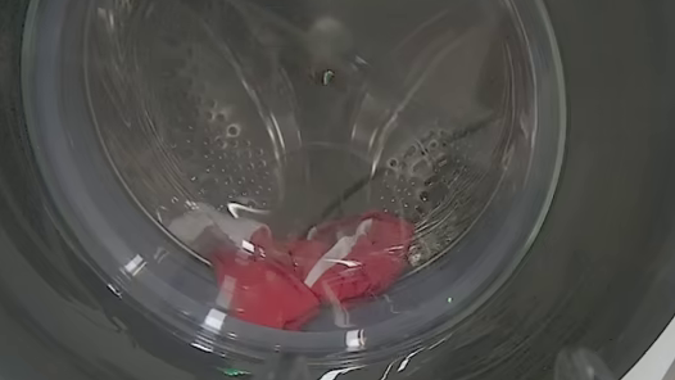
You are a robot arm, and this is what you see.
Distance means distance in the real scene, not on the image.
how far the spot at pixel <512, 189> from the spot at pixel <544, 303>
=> ~7.6 cm
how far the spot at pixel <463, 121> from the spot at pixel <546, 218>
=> ~9.2 cm
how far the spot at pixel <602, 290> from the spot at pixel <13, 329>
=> ~34.3 cm
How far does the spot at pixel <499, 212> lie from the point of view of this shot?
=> It's roughly 40.2 cm from the lens.
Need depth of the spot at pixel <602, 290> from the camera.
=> About 35.0 cm.
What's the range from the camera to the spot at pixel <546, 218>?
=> 36.3 cm or so.
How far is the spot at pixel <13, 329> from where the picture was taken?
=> Looks like 37.6 cm.
